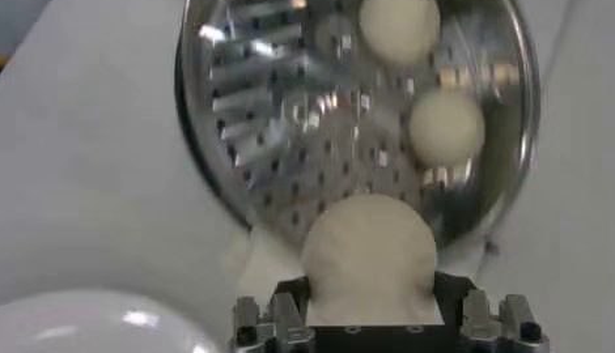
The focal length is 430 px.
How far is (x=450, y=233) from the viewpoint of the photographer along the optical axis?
1.131 feet

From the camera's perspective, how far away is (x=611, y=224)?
436mm

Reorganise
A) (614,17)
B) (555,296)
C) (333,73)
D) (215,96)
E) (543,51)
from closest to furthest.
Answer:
1. (215,96)
2. (333,73)
3. (555,296)
4. (614,17)
5. (543,51)

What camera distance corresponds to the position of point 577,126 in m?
0.548

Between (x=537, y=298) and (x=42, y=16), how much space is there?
1.982 ft

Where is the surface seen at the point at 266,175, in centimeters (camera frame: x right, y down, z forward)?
(-3.2, 0.0, 35.7)

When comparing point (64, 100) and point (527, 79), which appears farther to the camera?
point (64, 100)

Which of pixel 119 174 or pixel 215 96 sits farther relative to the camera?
pixel 119 174

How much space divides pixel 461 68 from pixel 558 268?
0.260 meters

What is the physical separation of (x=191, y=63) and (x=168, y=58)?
0.168 meters

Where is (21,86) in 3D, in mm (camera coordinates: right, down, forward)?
(-270, -85, 441)

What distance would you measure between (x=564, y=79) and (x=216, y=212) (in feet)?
1.765

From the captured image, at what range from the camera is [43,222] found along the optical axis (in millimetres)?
435

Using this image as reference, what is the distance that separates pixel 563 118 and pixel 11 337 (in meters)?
0.689

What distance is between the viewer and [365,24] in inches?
14.94

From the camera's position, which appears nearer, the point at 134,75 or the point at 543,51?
the point at 134,75

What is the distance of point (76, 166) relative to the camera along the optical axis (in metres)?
0.448

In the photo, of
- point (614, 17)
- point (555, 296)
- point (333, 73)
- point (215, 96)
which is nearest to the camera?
point (215, 96)

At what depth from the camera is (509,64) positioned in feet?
1.227

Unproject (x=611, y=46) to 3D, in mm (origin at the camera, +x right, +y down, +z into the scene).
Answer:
(428, -184, 564)

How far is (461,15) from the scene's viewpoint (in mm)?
396

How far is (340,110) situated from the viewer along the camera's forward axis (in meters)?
0.382

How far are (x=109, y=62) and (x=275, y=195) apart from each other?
244 millimetres
